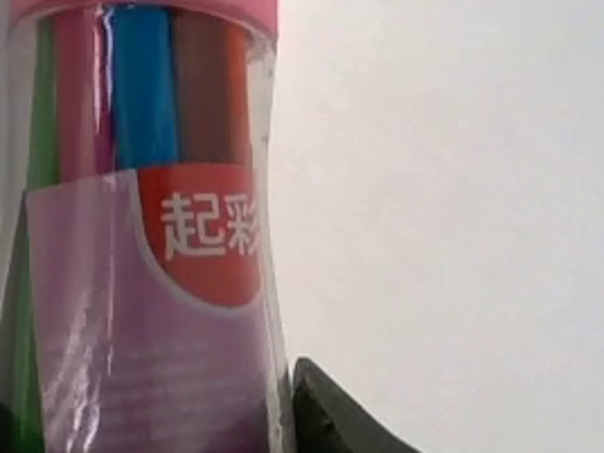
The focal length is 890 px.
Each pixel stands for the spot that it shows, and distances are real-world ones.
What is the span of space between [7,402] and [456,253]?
158mm

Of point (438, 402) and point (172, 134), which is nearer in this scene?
point (172, 134)

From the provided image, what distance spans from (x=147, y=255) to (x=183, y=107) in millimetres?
21

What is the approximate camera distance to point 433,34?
8.66 inches

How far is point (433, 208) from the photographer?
0.784ft

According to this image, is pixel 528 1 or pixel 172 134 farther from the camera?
pixel 528 1

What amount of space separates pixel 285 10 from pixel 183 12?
3.29 inches

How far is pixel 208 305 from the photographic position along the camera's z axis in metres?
0.11

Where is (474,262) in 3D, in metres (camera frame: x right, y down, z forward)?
(0.046, 0.010, 0.251)

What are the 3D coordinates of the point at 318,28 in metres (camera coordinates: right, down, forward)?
(0.003, -0.045, 0.209)

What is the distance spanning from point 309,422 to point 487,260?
13.7 centimetres

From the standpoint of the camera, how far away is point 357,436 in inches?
4.31

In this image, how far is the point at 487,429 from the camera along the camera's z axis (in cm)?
27.7

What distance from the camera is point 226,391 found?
4.44 inches

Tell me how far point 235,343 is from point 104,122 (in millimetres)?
33

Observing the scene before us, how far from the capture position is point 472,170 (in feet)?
0.78

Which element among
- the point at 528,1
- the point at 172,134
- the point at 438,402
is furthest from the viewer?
the point at 438,402

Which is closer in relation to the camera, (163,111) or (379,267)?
(163,111)

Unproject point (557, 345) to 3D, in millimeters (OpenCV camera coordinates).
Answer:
(75, 36, 273)

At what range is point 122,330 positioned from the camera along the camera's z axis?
4.26 inches

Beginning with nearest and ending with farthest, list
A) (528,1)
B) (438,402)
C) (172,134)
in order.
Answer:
1. (172,134)
2. (528,1)
3. (438,402)

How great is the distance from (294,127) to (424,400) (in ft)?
0.32

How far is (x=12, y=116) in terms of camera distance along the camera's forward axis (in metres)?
0.18
